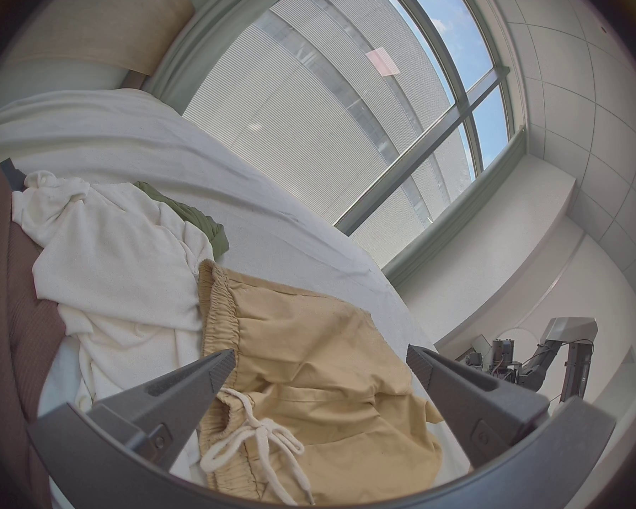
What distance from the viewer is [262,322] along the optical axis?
0.167m

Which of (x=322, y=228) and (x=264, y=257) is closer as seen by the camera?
(x=264, y=257)

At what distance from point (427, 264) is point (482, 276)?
2.025ft

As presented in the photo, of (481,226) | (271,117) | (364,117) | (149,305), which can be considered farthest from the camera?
(481,226)

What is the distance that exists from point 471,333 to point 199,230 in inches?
105.74

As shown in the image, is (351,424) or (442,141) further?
(442,141)

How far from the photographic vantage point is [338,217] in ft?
4.947

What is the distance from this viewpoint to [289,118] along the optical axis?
0.942 meters

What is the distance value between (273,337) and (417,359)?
12.5 cm

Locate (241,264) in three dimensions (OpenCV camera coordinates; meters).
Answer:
(-0.125, 0.015, 0.287)

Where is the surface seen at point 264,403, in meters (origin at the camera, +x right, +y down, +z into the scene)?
(-0.047, 0.131, 0.130)

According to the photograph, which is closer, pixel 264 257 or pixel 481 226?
pixel 264 257

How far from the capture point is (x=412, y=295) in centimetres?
190.3

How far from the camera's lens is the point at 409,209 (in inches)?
61.49

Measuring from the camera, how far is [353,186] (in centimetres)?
137.3

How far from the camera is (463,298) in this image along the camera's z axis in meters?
1.565

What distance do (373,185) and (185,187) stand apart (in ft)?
4.563

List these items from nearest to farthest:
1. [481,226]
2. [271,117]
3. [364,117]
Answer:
[271,117] < [364,117] < [481,226]

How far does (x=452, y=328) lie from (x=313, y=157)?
2.008 m

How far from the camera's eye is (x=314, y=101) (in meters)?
0.919

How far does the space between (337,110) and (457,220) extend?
1600 millimetres

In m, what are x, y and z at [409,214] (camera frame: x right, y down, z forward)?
(0.853, -0.376, 1.593)

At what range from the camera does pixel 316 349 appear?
0.210m
